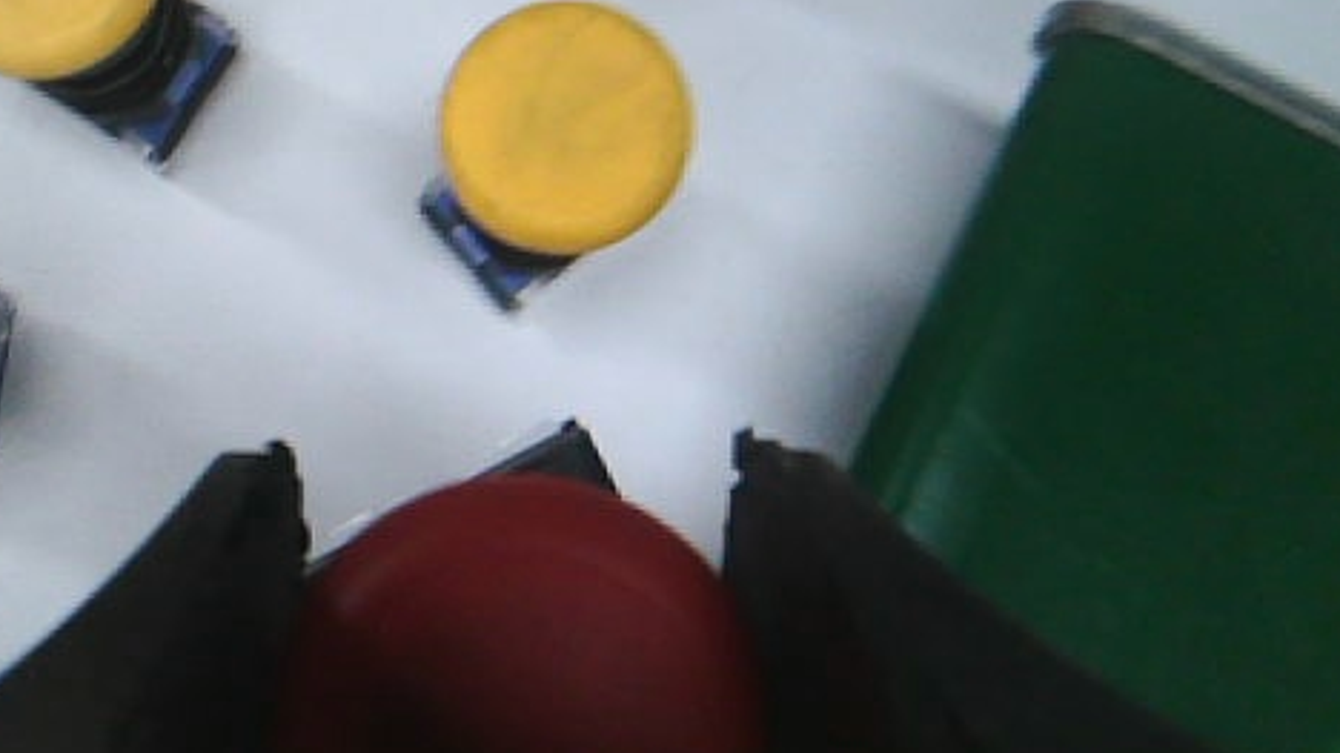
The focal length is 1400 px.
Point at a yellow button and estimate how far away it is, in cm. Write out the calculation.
Position in the image: (568, 101)
Edge pixels: (566, 1), (566, 253)
Apparent size = 253 - 1 = 252 px
Actual size: about 3.8 cm
Distance from the camera = focal length * actual size / apparent size = 1400 * 3.8 / 252 = 21.1 cm
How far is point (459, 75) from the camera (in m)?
0.210
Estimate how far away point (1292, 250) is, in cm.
21.4
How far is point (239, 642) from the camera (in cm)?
10.1
